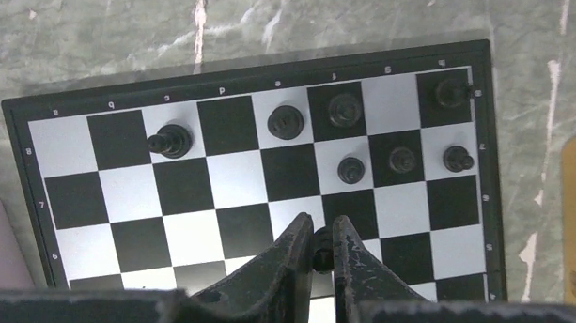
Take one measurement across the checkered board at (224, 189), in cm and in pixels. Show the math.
True size ≈ 27.9 cm
Edge pixels: (29, 205), (496, 169)
Size in pixels = sqrt((496 - 29)^2 + (205 - 169)^2) = 468 px
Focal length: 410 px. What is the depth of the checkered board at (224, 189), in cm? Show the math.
Depth = focal length * true size / size in pixels = 410 * 27.9 / 468 = 24.4 cm
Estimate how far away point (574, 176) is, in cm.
25.2
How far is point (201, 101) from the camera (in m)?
0.232
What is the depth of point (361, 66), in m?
0.233
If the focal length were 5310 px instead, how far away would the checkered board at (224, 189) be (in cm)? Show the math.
Depth = focal length * true size / size in pixels = 5310 * 27.9 / 468 = 316.6 cm
